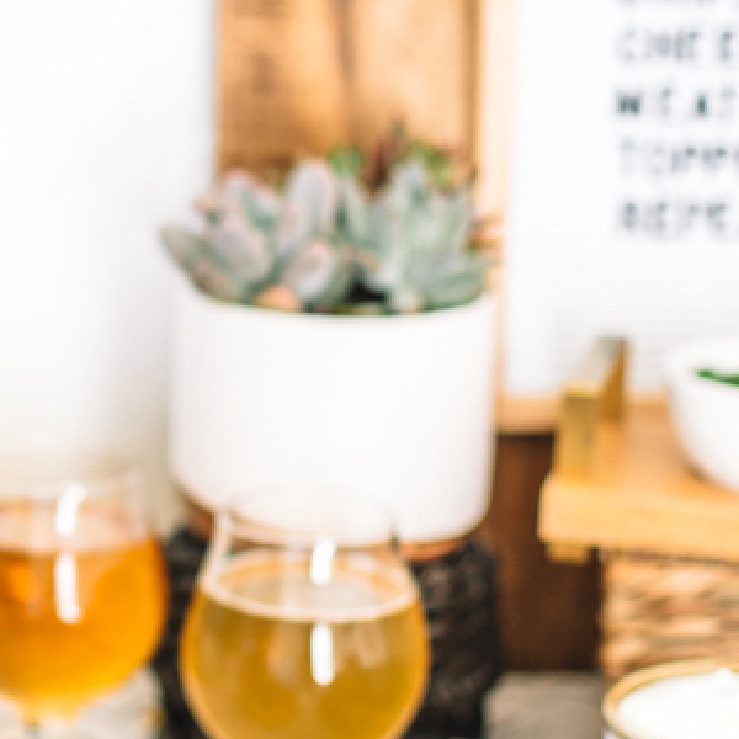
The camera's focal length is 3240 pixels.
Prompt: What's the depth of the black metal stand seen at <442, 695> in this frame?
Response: It's roughly 1.46 meters from the lens.

